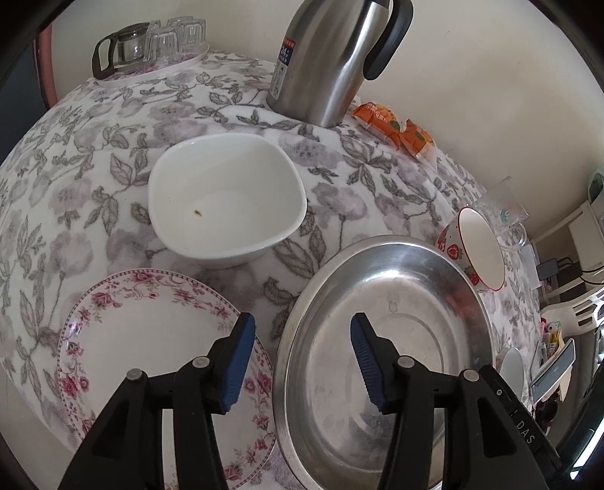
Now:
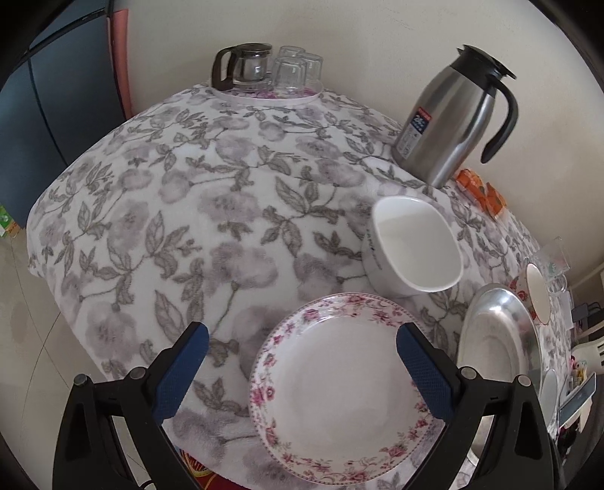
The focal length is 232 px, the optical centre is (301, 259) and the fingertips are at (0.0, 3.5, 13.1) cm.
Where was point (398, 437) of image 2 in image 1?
[235, 455]
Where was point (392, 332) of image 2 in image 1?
[207, 316]
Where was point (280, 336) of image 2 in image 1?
[78, 324]
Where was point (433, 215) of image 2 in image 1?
[267, 149]
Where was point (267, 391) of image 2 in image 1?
[80, 382]
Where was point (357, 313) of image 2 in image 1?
[155, 293]
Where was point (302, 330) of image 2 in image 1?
[101, 316]
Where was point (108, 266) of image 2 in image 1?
out of view
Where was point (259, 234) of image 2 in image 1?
[84, 218]
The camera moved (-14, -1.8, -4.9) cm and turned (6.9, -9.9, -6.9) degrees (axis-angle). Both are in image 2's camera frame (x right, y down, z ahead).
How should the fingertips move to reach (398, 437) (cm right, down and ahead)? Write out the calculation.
In image 1: (235, 455)
Lens distortion: too large to triangulate
Estimated depth ≈ 16.2 cm
Right of the camera ≈ 9.5 cm
Down from the camera ≈ 17.4 cm
Offset = (right, down, depth) − fingertips = (9.5, 17.4, 16.2) − (0.0, 3.5, 13.1) = (9.5, 13.9, 3.1) cm
Between the fingers? no
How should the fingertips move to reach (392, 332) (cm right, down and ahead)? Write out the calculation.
In image 1: (207, 316)
Lens distortion: too large to triangulate
Estimated depth ≈ 21.2 cm
Right of the camera ≈ 9.2 cm
Down from the camera ≈ 7.4 cm
Offset = (right, down, depth) − fingertips = (9.2, 7.4, 21.2) − (0.0, 3.5, 13.1) = (9.2, 3.9, 8.1) cm
Between the fingers? no
